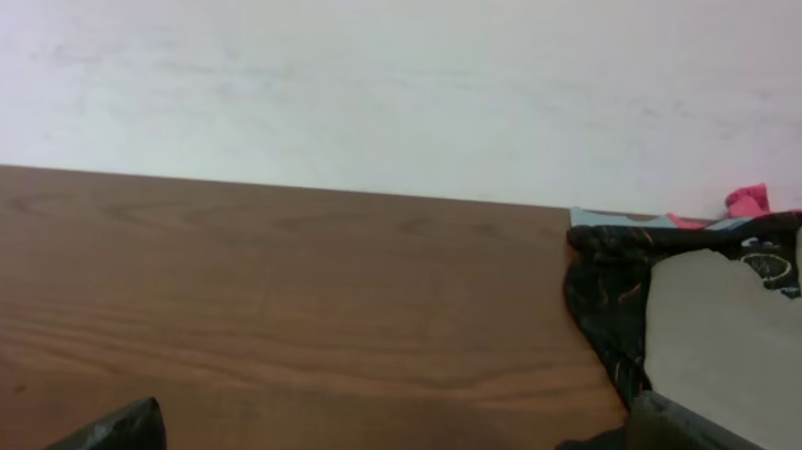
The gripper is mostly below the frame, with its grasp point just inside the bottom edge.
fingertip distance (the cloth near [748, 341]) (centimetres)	37.6
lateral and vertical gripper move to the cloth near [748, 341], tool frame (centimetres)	right by 26.8 and down by 13.1
